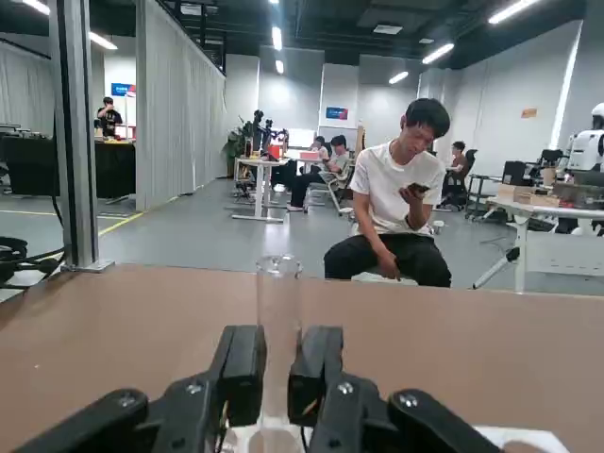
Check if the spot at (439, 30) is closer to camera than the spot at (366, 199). No
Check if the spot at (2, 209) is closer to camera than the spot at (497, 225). Yes
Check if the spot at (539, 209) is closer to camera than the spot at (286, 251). Yes
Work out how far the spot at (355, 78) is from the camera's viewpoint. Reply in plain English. In this image, the depth of the spot at (355, 78) is roughly 6.36 m.
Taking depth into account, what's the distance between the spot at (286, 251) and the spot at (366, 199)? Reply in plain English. The spot at (286, 251) and the spot at (366, 199) are 1.77 m apart.
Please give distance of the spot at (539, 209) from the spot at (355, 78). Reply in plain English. The distance from the spot at (539, 209) to the spot at (355, 78) is 5.02 m.
